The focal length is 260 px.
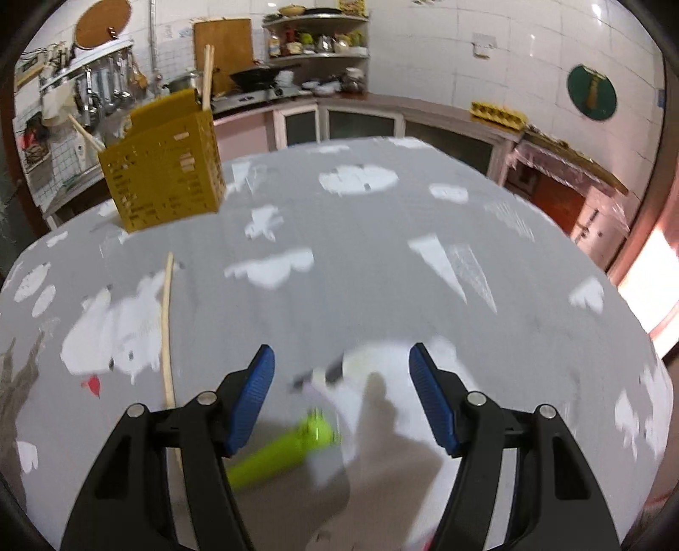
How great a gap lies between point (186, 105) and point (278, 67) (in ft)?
4.101

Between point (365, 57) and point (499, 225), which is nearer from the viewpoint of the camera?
point (499, 225)

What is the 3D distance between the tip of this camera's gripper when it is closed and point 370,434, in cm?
5.1

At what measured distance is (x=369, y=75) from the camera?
148.5cm

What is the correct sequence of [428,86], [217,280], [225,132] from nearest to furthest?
1. [217,280]
2. [225,132]
3. [428,86]

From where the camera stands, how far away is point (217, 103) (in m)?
0.916

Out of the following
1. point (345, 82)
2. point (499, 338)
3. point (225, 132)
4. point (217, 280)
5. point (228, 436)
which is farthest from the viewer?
point (345, 82)

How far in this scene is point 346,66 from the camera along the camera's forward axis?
1.480 meters

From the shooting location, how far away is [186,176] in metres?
0.255

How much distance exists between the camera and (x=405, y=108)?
1003 mm

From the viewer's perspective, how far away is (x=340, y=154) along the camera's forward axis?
1.351 feet

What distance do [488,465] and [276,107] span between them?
57.10 inches

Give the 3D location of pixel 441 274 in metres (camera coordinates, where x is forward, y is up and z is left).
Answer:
(0.209, 0.003, -0.086)

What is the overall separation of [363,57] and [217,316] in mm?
2000

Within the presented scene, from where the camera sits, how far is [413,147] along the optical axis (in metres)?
0.464

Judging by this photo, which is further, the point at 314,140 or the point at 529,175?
the point at 314,140

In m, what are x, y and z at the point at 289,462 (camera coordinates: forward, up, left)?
(0.107, -0.094, 0.026)

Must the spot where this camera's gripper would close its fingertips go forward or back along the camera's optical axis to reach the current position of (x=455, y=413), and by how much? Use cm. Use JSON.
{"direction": "back", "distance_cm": 6.0}

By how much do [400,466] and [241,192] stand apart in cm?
34.7

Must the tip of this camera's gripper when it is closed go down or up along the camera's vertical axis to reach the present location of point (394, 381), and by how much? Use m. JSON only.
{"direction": "down", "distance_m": 0.026}

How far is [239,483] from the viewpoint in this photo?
9.7cm

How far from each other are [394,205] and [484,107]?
4.076 feet

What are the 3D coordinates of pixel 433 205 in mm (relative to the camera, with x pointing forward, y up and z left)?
(294, 88, -113)

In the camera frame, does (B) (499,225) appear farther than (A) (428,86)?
No

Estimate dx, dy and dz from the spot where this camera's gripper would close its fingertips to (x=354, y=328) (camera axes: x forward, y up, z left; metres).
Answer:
(0.045, 0.002, -0.008)

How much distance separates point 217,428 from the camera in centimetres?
6.3

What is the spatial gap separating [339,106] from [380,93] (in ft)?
1.948
